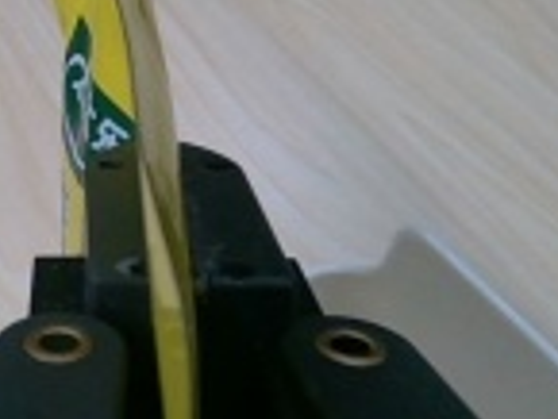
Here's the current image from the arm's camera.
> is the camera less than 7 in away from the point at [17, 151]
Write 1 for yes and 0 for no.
0
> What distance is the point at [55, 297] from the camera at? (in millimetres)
Roughly 85 mm
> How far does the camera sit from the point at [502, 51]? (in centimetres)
Roughly 42.4 cm
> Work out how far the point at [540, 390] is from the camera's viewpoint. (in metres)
Roughly 0.300 m
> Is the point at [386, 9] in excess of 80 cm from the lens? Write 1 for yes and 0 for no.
0
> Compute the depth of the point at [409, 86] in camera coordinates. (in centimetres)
Roughly 41.4 cm
